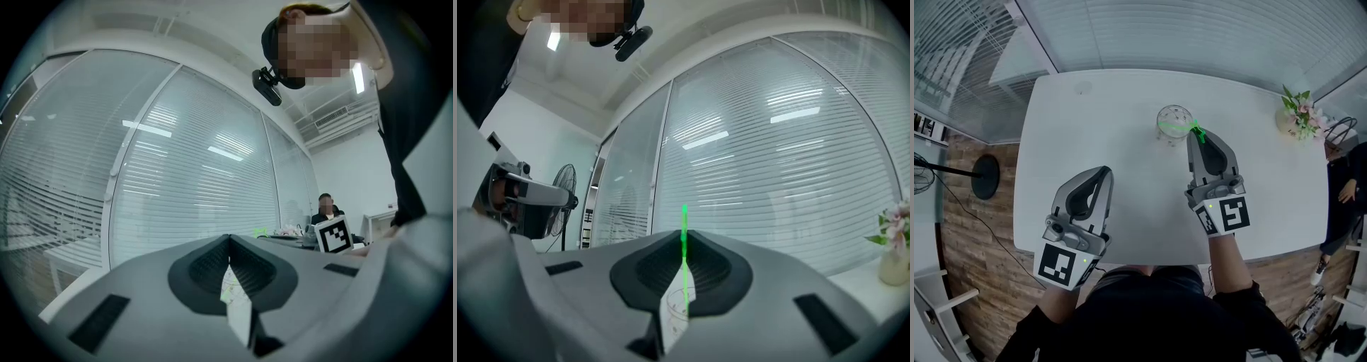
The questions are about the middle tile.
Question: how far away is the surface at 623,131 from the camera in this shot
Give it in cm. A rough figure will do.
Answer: 123 cm

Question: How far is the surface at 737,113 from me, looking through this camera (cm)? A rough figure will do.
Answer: 46 cm

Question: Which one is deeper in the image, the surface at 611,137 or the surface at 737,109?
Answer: the surface at 611,137

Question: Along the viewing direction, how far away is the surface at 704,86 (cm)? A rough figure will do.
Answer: 66 cm

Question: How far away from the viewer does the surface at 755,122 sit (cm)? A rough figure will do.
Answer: 40 cm

